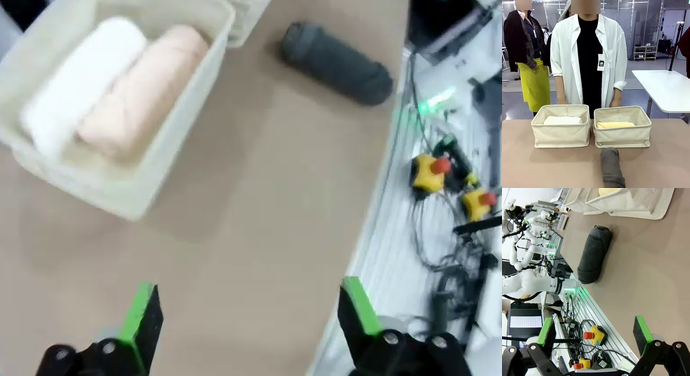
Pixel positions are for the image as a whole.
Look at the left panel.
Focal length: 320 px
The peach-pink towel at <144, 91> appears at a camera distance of 14.6 inches.
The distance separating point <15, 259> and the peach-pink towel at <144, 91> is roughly 11.1 inches.
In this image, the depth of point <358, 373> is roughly 3.2 inches.
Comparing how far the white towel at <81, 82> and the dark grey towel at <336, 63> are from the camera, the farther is the dark grey towel.
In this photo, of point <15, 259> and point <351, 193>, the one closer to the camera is point <15, 259>.
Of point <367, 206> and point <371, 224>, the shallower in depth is point <367, 206>.
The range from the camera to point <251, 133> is 18.9 inches.
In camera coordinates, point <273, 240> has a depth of 17.8 inches.
